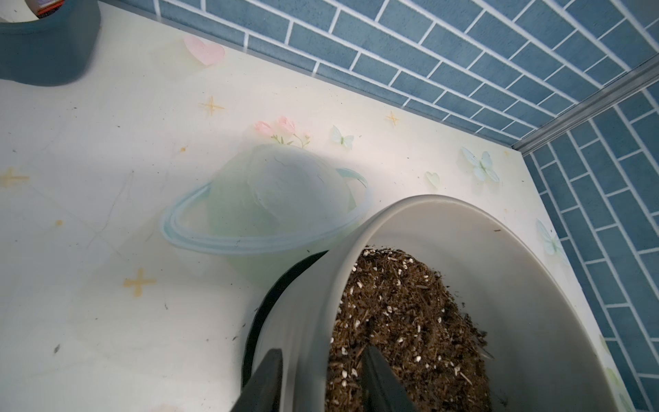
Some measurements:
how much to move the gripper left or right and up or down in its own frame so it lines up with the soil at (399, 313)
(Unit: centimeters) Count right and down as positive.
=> [6.0, 5.3]
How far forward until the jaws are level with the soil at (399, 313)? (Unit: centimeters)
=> 6.7
